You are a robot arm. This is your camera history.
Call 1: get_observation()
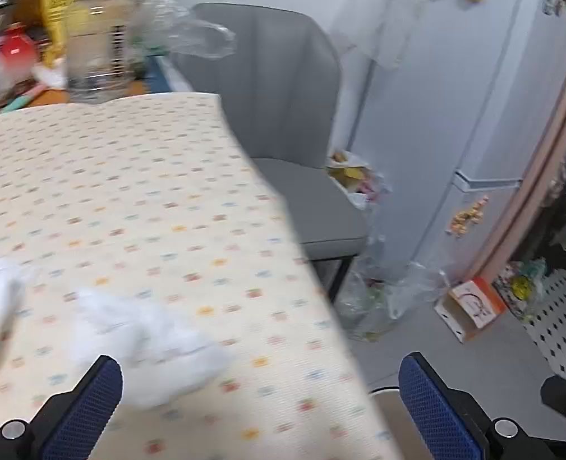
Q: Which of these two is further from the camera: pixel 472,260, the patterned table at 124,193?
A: Pixel 472,260
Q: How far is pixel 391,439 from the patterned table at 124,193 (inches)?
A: 11.9 in
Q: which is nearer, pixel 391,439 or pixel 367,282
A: Pixel 391,439
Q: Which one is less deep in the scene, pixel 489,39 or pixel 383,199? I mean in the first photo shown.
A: Pixel 489,39
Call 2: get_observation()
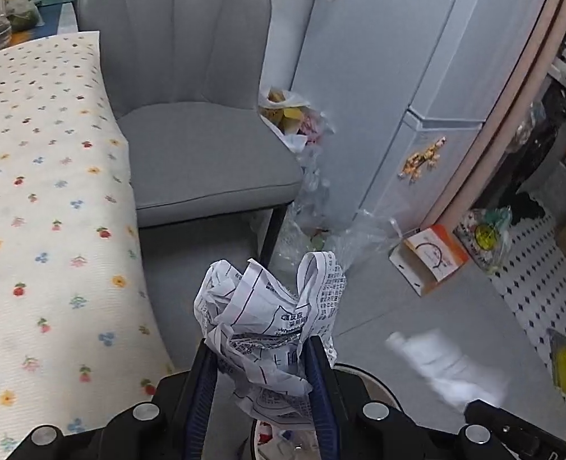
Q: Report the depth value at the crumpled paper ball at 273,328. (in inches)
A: 4.3 in
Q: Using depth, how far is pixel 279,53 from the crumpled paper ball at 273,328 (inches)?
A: 46.4 in
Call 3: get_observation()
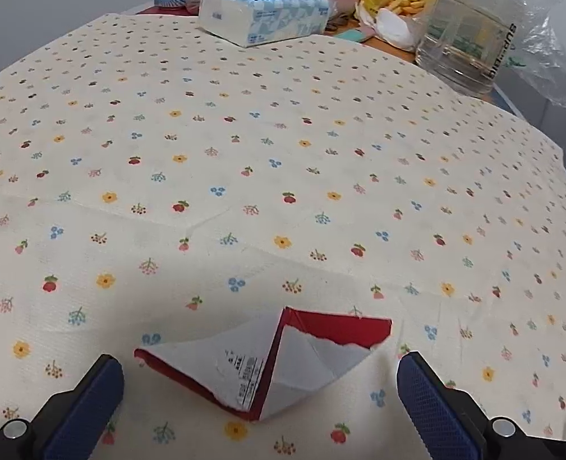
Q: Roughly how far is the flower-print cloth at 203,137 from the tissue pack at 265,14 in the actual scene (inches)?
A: 7.9 in
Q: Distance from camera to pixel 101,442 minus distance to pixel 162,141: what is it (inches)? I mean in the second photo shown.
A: -26.2 in
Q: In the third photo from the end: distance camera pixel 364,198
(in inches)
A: 44.9 in
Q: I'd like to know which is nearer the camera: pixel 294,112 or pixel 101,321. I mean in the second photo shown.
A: Pixel 101,321
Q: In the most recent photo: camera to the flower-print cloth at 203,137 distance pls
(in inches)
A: 8.1 in
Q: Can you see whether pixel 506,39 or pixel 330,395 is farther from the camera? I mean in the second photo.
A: Pixel 506,39
